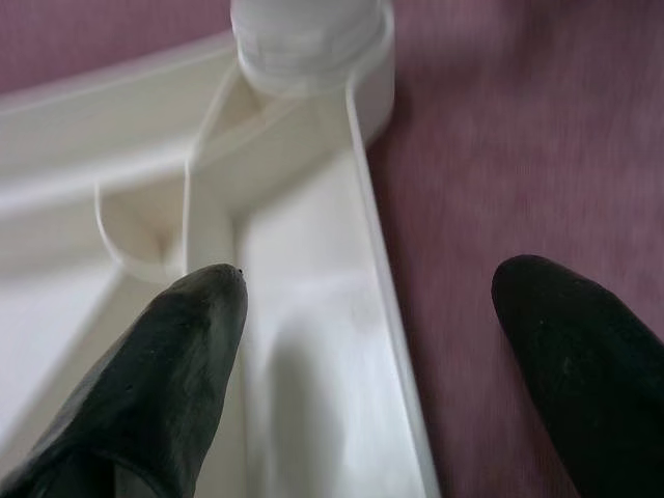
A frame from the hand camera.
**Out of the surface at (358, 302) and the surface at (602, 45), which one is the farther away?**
The surface at (602, 45).

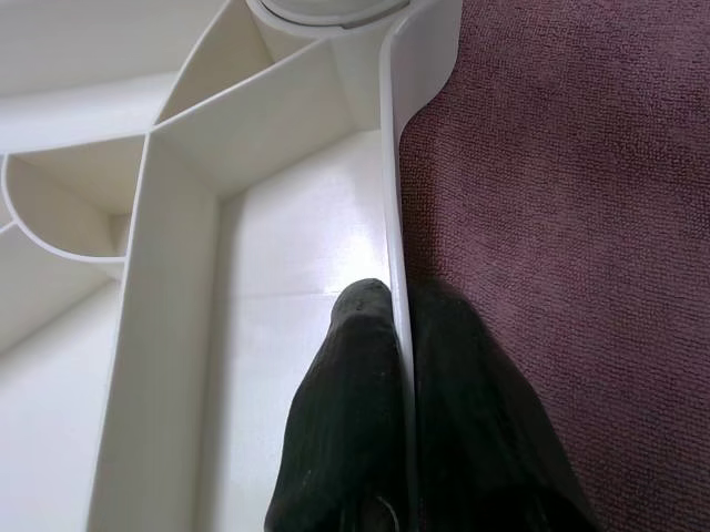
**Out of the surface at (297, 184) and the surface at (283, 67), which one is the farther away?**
The surface at (297, 184).

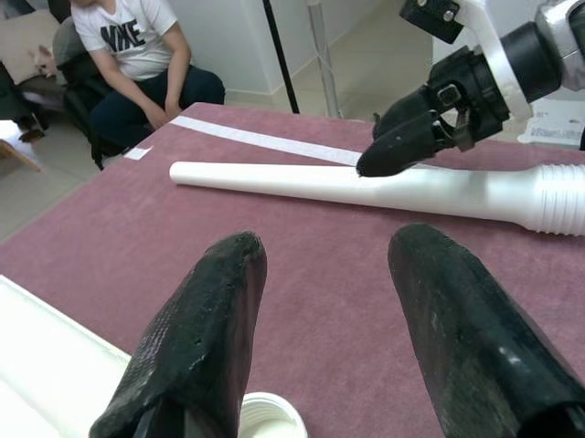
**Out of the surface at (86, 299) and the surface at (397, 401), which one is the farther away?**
The surface at (86, 299).

